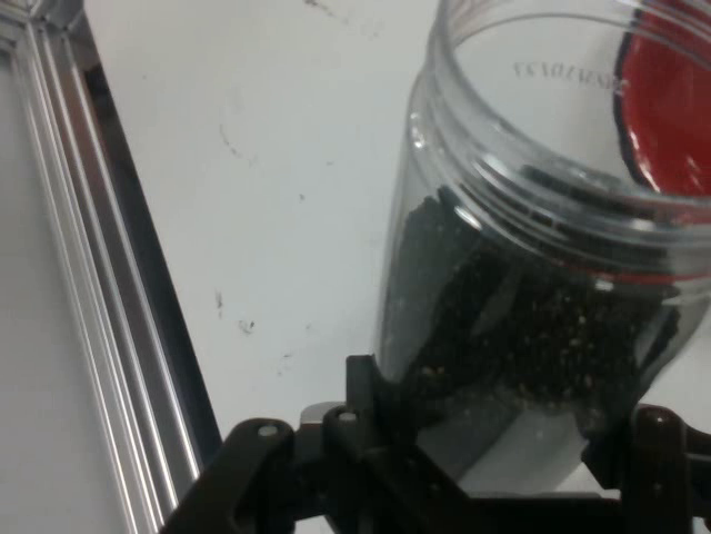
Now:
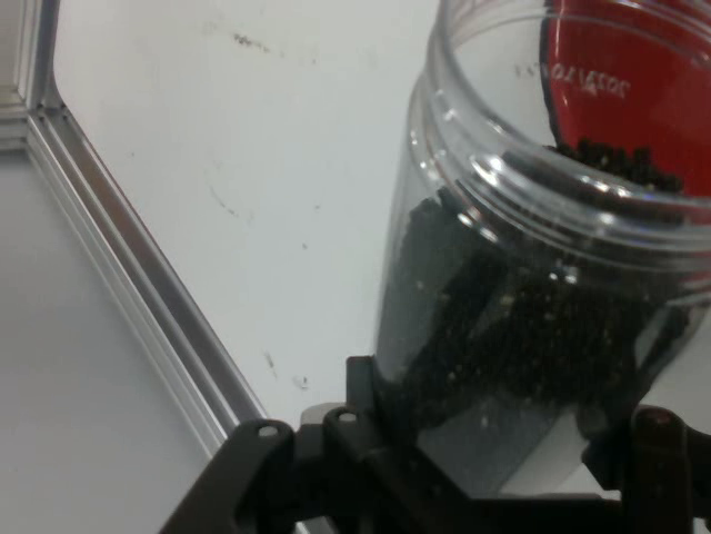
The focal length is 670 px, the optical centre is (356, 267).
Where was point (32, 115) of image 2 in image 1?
[33, 24]
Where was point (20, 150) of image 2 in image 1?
[5, 53]
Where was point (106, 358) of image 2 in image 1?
[24, 272]
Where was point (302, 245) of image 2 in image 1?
[300, 196]
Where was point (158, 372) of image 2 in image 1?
[74, 302]
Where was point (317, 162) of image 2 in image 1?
[344, 124]
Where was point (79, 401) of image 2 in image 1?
out of view
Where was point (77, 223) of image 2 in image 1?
[40, 137]
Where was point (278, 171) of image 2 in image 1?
[300, 124]
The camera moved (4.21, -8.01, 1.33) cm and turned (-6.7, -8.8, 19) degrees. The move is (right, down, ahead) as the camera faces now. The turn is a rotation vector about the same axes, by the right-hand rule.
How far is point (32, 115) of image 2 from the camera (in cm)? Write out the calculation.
In image 1: (33, 24)
Lens distortion: small
Corrected for the turn = (33, 24) rotated by (6.7, 8.8, -19) degrees = (70, 54)
Parallax in y = 54 - 115 = -61 px
Pixels from centre = 54 - 267 = -213 px
Depth = (focal length * move down - pixels from centre * move ahead) / parallax = (670 * (-8.01) - (-213) * 1.33) / (-61) = (-5366.7 - (-283.29)) / (-61) = -5083.41 / (-61) = 83.3 cm
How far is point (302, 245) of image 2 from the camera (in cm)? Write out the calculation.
In image 1: (300, 196)
Lens distortion: small
Corrected for the turn = (300, 196) rotated by (6.7, 8.8, -19) degrees = (368, 123)
Parallax in y = 123 - 245 = -122 px
Pixels from centre = 123 - 267 = -144 px
Depth = (focal length * move down - pixels from centre * move ahead) / parallax = (670 * (-8.01) - (-144) * 1.33) / (-122) = (-5366.7 - (-191.52)) / (-122) = -5175.18 / (-122) = 42.4 cm
